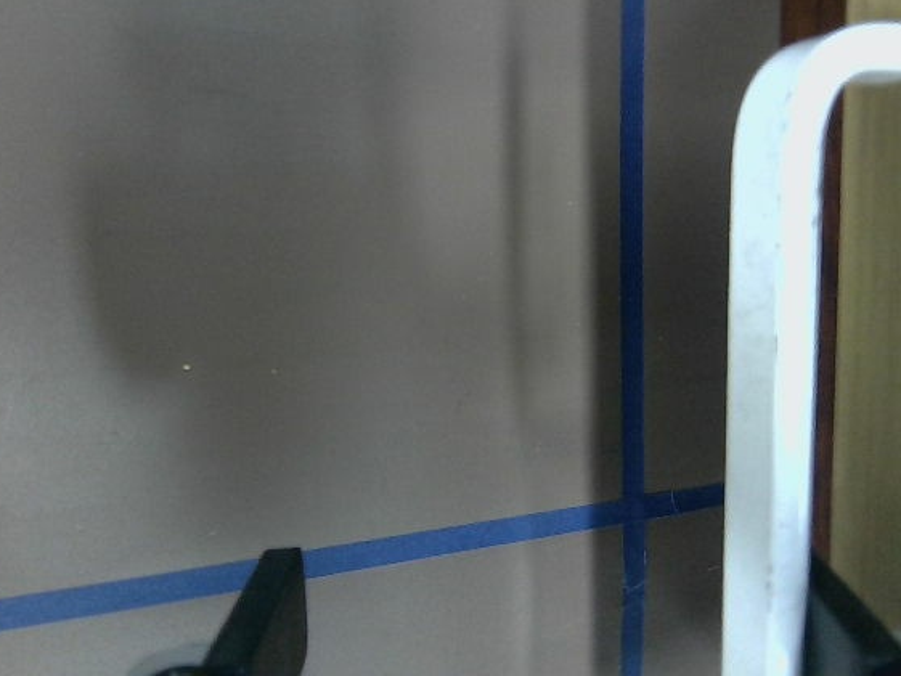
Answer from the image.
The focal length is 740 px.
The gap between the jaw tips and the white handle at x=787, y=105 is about 10.4 centimeters.
